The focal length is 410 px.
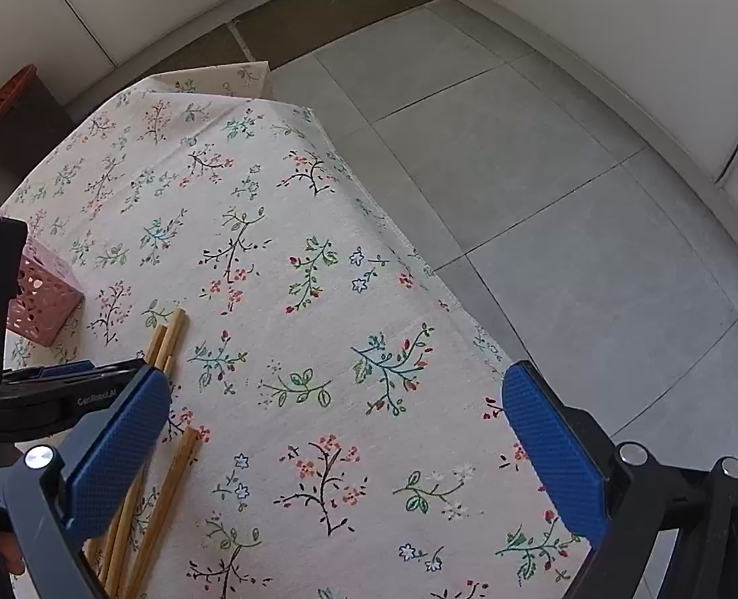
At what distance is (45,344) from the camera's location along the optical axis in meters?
0.290

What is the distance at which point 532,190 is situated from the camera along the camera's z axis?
0.545 meters

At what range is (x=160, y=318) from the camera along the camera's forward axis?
275mm

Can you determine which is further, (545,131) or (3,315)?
(545,131)

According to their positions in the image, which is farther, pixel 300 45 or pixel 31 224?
pixel 300 45

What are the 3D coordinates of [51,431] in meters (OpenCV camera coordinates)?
(-0.132, 0.061, 0.132)

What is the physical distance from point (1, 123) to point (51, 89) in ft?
1.026

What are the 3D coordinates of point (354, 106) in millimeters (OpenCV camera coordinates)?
(-22, -345, 687)

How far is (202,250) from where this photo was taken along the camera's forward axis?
291mm

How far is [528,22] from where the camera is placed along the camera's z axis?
571mm

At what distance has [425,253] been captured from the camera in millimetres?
547

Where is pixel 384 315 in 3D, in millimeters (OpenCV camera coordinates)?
(9, 9, 238)

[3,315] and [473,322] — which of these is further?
[473,322]

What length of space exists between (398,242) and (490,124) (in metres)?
0.443

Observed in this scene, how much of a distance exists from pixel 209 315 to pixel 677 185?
2.130 ft

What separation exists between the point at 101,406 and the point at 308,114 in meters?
0.335

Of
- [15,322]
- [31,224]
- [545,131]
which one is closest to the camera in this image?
[15,322]

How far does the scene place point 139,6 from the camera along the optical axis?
768 millimetres

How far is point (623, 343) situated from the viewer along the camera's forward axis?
0.439m

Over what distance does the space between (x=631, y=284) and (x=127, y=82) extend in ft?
4.346

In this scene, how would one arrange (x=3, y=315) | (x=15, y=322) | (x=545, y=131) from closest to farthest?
(x=3, y=315) < (x=15, y=322) < (x=545, y=131)

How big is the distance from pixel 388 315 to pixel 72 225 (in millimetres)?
350

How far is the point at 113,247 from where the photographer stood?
1.043 ft
